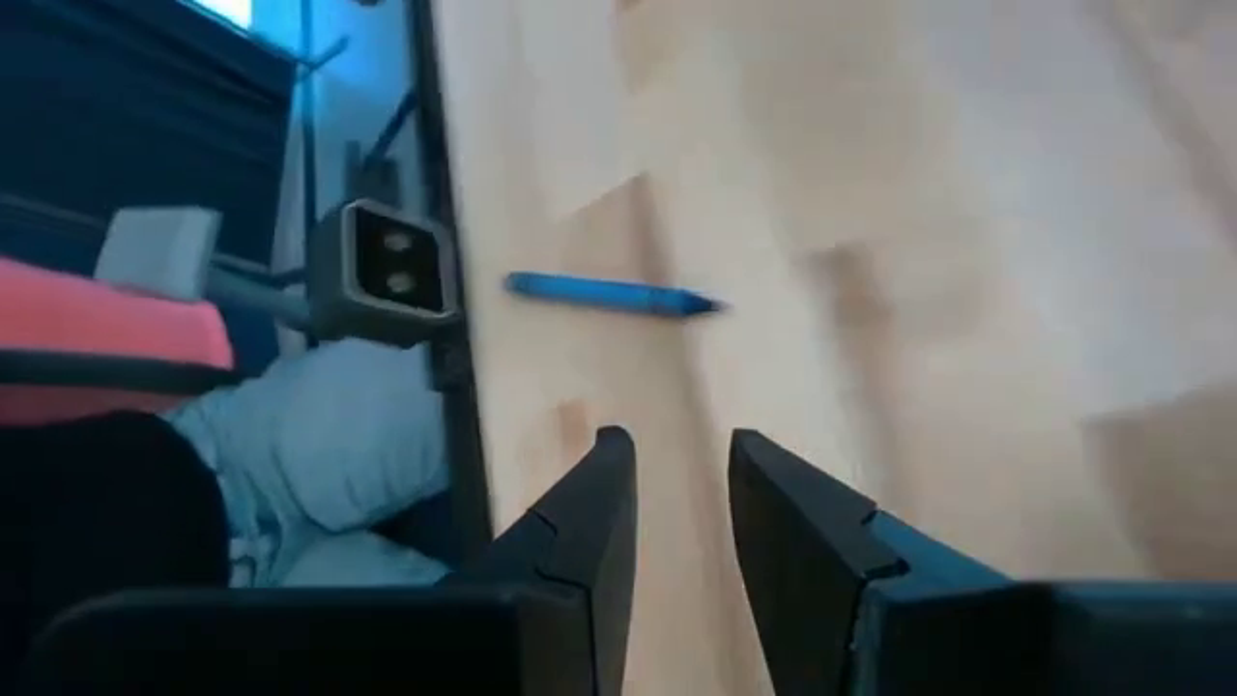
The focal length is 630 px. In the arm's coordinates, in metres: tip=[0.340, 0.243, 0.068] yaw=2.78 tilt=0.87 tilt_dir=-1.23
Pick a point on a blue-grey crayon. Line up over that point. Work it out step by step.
Blue-grey crayon: pixel (621, 296)
Going straight down, the gripper lands at: (839, 475)
Gap right in the picture ≈ -0.068 m
Gap up in the picture ≈ 0.063 m
Picture right, in the arm's axes = (cos(yaw), sin(yaw)) = (cos(2.78), sin(2.78)) = (-0.935, 0.354)
Picture up, in the arm's axes = (-sin(yaw), cos(yaw)) = (-0.354, -0.935)
Move = gap right · picture right + gap up · picture up = -0.068 · (-0.935, 0.354) + 0.063 · (-0.354, -0.935) = (0.041, -0.083) m
Goal = tip + move = (0.340, 0.243) + (0.041, -0.083) = (0.381, 0.160) m
Length of the move = √(0.041² + (-0.083)²) = 0.093 m
Lined up already (within 0.02 m)? 0.093 ≥ 0.02, so no
